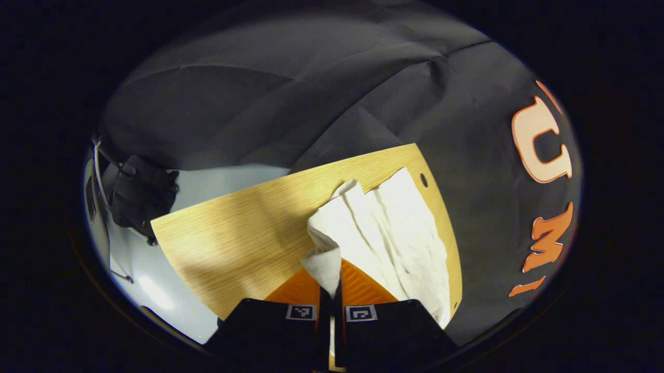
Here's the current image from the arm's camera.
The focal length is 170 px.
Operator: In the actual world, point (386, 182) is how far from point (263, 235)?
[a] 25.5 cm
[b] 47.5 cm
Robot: a
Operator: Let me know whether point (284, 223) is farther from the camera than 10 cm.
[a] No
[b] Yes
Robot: b
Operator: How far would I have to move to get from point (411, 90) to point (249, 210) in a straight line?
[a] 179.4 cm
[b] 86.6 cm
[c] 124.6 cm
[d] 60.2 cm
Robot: d
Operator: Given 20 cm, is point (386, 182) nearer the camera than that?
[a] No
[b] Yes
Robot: a
